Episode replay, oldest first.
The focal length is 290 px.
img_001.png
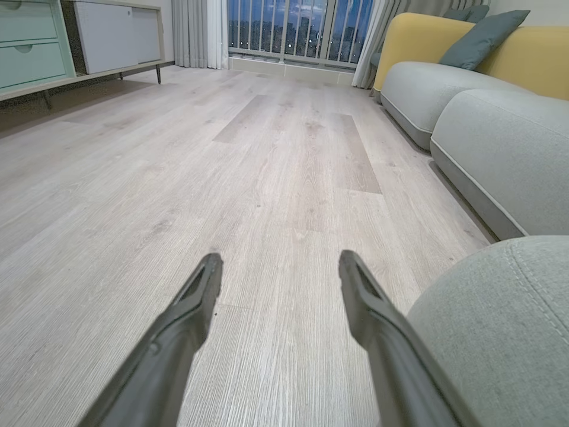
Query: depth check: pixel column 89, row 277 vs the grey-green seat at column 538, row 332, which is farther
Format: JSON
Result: {"estimate": "pixel column 89, row 277"}
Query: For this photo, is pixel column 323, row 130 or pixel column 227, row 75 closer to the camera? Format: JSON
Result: {"estimate": "pixel column 323, row 130"}
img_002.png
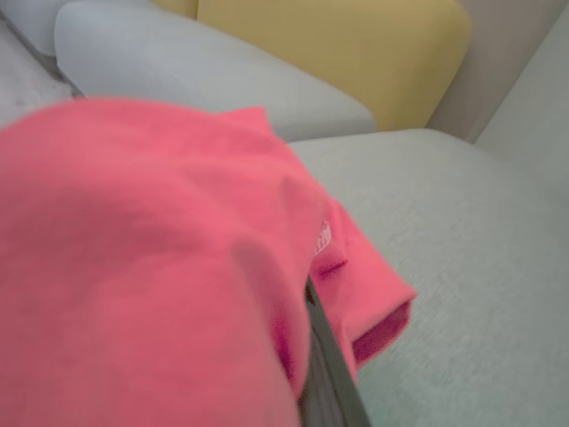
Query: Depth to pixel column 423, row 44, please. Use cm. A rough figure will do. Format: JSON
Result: {"estimate_cm": 82}
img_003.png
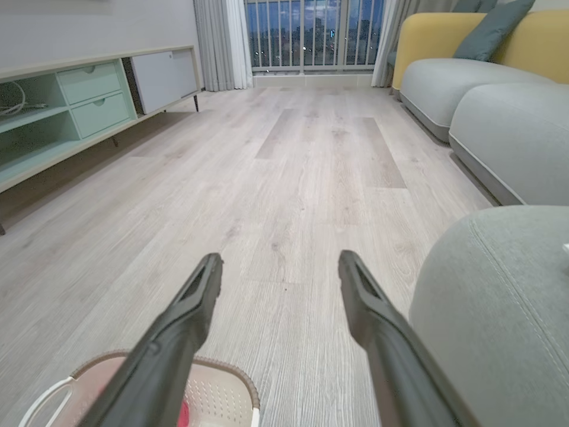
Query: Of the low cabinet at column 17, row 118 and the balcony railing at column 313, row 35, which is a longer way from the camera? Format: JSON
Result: {"estimate": "balcony railing"}
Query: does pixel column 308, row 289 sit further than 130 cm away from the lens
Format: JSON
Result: {"estimate": false}
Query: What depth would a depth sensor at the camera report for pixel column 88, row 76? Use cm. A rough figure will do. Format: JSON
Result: {"estimate_cm": 139}
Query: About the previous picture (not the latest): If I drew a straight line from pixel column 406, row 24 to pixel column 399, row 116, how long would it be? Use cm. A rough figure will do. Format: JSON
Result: {"estimate_cm": 25}
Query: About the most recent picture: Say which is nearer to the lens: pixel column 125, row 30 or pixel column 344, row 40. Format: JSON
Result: {"estimate": "pixel column 125, row 30"}
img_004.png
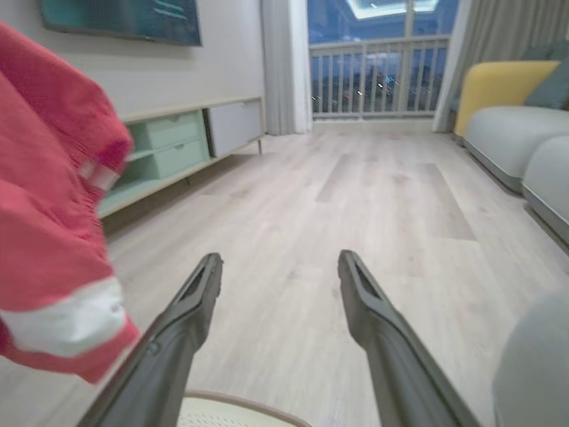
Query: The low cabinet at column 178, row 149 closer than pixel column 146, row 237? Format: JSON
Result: {"estimate": false}
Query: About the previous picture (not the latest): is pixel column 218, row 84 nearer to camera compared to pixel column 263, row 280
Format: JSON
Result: {"estimate": false}
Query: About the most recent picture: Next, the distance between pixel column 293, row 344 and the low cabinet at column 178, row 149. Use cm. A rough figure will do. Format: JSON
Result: {"estimate_cm": 132}
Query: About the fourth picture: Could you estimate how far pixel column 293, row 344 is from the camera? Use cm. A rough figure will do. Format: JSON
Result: {"estimate_cm": 78}
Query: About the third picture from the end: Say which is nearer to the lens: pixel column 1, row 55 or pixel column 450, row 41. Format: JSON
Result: {"estimate": "pixel column 450, row 41"}
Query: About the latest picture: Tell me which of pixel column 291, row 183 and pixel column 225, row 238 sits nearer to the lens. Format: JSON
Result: {"estimate": "pixel column 225, row 238"}
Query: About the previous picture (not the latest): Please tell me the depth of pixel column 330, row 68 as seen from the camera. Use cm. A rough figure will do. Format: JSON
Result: {"estimate_cm": 389}
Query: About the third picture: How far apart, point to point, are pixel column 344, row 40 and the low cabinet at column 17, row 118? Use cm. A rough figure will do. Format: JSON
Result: {"estimate_cm": 369}
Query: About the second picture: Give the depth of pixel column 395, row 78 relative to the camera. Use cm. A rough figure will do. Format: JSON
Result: {"estimate_cm": 87}
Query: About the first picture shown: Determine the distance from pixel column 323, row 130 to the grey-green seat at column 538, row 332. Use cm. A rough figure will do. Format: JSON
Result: {"estimate_cm": 168}
